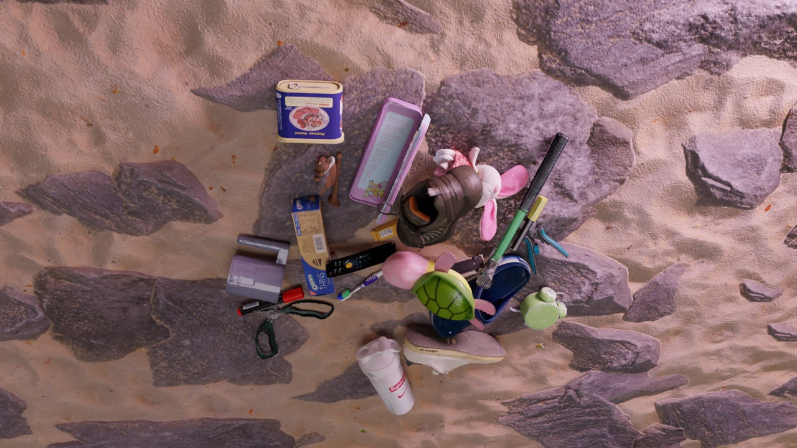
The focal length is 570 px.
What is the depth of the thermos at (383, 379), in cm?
133.2
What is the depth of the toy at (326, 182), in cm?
105.6
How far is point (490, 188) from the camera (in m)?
1.01
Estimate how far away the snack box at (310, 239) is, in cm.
112.9
